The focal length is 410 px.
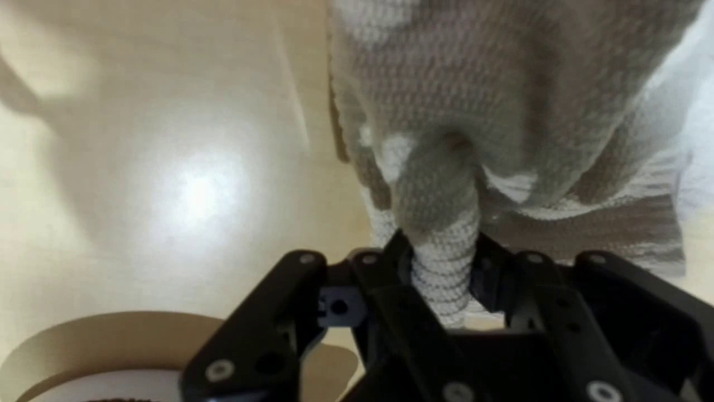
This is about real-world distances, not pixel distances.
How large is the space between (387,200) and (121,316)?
145mm

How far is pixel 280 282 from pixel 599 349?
0.08 metres

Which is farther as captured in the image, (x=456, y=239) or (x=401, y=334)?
(x=456, y=239)

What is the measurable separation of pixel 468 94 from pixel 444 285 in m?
0.06

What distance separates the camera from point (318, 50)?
0.13 meters

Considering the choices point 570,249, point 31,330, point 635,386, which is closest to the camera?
point 635,386

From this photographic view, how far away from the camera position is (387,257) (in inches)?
5.14

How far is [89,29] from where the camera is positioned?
12.4 cm

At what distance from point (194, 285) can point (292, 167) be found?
8.0cm

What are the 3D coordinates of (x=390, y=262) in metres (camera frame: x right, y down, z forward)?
(0.010, 0.019, 0.128)

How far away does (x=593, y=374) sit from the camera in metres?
0.07

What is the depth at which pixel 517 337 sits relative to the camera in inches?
3.82

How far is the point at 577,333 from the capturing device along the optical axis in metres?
0.09

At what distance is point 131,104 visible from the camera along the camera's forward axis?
0.14 meters

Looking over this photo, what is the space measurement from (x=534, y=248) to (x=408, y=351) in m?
0.10

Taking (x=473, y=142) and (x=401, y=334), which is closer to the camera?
(x=401, y=334)

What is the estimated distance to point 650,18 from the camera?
0.10 m

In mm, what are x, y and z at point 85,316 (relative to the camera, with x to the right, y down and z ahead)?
(-131, 55, 196)

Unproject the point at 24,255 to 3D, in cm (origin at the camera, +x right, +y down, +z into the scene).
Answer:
(-14.0, 2.2, 17.1)

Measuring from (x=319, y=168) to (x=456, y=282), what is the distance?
0.217 ft

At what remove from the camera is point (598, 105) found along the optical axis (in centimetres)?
11.2

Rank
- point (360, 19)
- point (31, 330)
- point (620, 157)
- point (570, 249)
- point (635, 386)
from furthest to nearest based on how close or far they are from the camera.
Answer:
point (31, 330)
point (570, 249)
point (620, 157)
point (360, 19)
point (635, 386)

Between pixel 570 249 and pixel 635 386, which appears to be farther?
pixel 570 249
